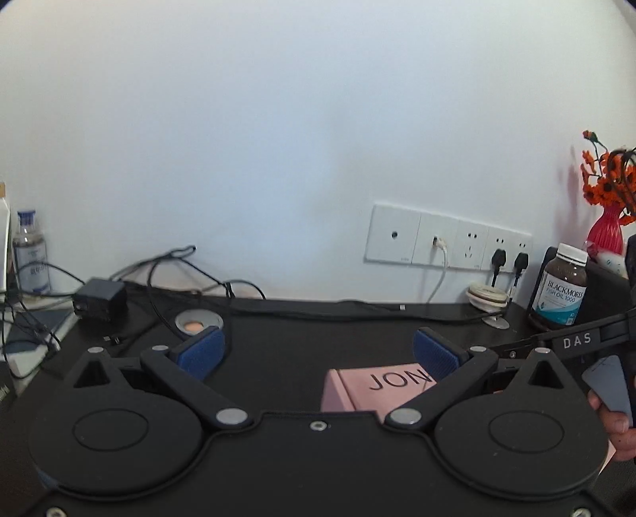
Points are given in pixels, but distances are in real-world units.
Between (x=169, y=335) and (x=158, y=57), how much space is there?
39.3cm

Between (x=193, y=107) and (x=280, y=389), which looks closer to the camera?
(x=280, y=389)

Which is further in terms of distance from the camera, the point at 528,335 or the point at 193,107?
the point at 528,335

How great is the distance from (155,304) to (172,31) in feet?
1.34

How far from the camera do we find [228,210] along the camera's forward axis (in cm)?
41.0

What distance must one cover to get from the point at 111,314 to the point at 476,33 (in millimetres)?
779

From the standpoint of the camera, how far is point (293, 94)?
0.38 meters

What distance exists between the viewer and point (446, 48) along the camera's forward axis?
0.41m

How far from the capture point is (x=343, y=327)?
1.291ft

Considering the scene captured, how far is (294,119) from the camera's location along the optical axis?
1.296ft

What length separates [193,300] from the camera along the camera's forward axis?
0.38m

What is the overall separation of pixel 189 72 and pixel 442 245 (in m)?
0.49

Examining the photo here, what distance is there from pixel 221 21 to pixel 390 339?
52.7 cm

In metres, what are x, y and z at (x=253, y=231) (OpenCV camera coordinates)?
(-0.095, -0.041, 0.426)

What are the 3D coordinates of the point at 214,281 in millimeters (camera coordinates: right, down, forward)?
(-152, 32, 417)

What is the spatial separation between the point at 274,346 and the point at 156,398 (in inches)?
10.67

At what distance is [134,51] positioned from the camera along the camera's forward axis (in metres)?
0.30

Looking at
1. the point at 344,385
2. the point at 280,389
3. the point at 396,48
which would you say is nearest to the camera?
the point at 344,385

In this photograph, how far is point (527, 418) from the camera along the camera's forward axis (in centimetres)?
4.9

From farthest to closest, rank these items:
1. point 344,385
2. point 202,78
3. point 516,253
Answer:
1. point 516,253
2. point 202,78
3. point 344,385

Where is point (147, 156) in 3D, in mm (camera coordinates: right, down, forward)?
(-246, -148, 358)

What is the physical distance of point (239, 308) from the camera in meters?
0.38

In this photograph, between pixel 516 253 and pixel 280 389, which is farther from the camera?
pixel 516 253
